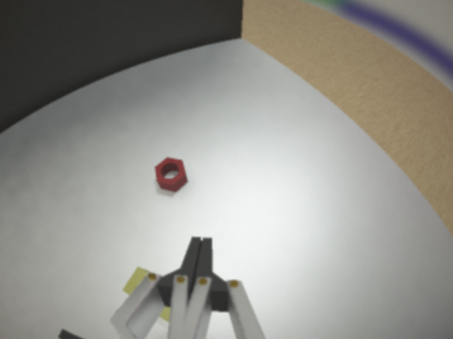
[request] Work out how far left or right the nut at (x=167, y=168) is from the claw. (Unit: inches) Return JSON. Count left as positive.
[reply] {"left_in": 2.7}
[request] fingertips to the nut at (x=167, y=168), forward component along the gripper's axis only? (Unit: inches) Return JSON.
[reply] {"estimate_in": 6.0}
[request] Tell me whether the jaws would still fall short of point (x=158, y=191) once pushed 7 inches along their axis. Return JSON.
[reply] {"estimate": false}
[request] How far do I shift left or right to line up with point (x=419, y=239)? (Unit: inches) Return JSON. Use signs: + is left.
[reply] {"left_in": -11.9}
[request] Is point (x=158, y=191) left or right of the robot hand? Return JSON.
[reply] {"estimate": "left"}
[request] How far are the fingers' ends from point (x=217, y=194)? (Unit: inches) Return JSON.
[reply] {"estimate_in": 5.4}
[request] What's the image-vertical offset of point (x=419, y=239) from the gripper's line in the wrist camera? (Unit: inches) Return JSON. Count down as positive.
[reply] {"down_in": 3.6}
